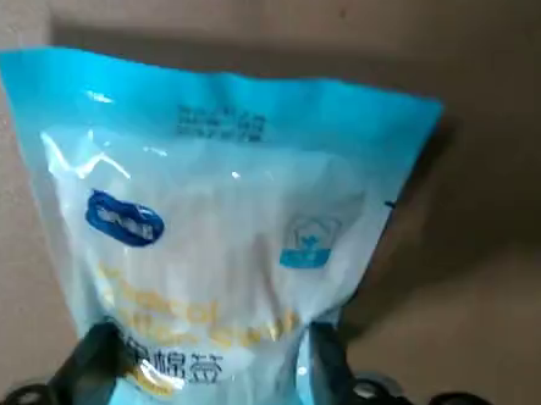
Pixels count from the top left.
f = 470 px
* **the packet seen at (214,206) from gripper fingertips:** 6.7 cm.
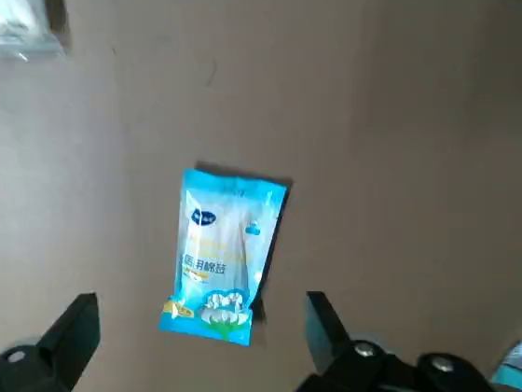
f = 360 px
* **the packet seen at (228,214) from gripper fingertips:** 18.5 cm.
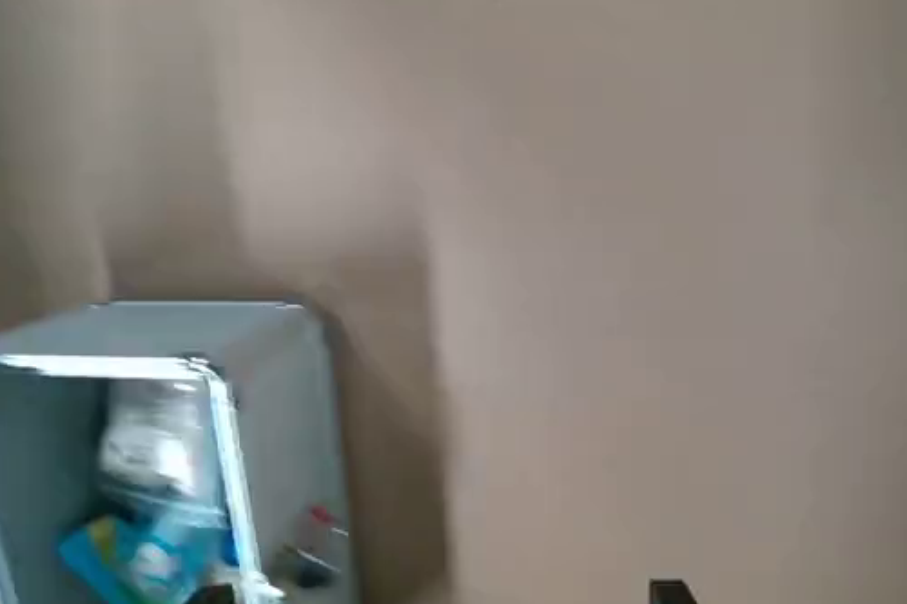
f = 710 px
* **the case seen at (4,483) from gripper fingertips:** 33.7 cm.
